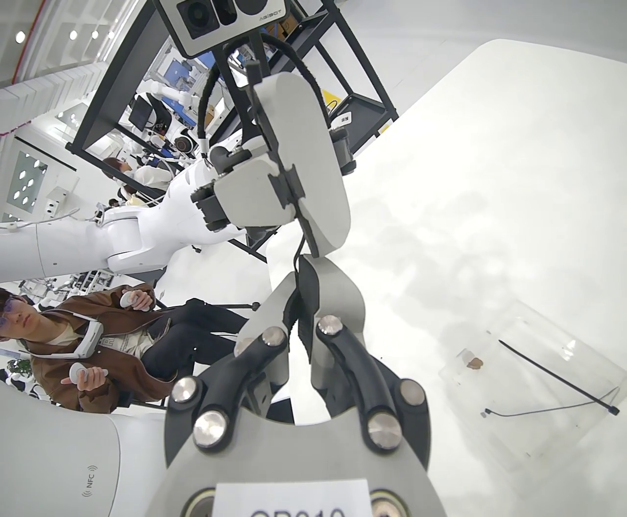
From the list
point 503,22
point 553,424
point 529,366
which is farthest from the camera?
point 503,22

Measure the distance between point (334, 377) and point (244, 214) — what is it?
6.6 cm

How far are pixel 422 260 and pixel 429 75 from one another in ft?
5.196

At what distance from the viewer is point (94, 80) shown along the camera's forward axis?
3641 millimetres

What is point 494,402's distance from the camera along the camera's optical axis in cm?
20.1

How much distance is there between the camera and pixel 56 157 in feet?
10.163

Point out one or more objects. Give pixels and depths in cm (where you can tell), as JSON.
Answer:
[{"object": "zip tie", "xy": [298, 249]}, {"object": "tray", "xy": [539, 338], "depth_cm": 19.7}]

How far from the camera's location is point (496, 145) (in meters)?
0.295

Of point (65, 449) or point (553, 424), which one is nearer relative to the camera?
point (553, 424)

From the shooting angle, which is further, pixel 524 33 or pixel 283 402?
pixel 524 33

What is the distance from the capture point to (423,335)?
265 mm

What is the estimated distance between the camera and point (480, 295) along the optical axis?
24.3 centimetres

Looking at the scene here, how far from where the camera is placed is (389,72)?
5.242 ft

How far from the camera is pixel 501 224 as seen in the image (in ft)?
0.840

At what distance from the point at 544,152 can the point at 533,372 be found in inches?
9.66

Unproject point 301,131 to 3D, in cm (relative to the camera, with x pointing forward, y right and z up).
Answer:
(7.5, -0.1, 4.0)

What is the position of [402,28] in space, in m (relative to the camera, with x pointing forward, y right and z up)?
(1.761, 0.784, 1.860)

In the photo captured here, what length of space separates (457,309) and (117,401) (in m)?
1.164
